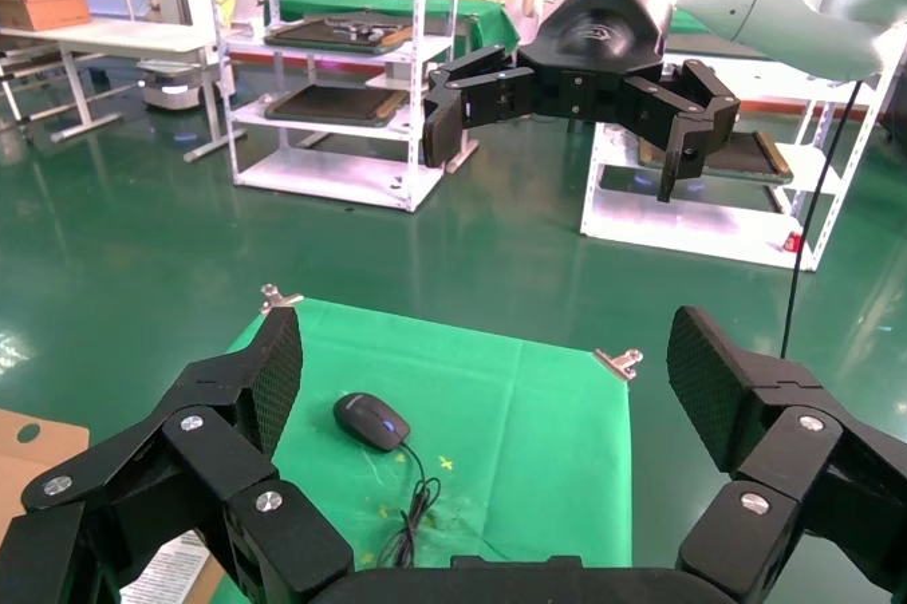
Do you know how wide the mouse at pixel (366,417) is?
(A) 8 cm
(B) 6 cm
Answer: B
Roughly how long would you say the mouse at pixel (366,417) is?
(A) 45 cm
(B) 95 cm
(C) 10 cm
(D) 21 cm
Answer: C
